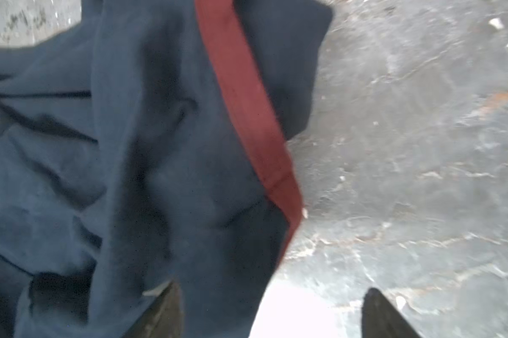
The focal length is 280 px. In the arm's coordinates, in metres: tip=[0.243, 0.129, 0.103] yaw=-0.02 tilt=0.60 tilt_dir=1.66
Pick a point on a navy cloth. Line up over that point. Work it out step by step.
Navy cloth: pixel (71, 182)
Where the gripper would land: (280, 240)
Error right in the image ≈ -0.137 m
Error up in the image ≈ 0.035 m
Image right, in the arm's axes = (cos(yaw), sin(yaw)) = (cos(-0.02), sin(-0.02)) = (1.000, -0.020)
Image up, in the arm's axes = (-sin(yaw), cos(yaw)) = (0.020, 1.000)
Move = error right × image right + error up × image up = -0.137 × (1.000, -0.020) + 0.035 × (0.020, 1.000) = (-0.136, 0.038) m
New position = tip + move = (0.243, 0.129) + (-0.136, 0.038) = (0.107, 0.167) m
Distance to move = √((-0.136)² + 0.038²) = 0.141 m
Lined up to begin with (within 0.02 m)? 0.141 ≥ 0.02, so no
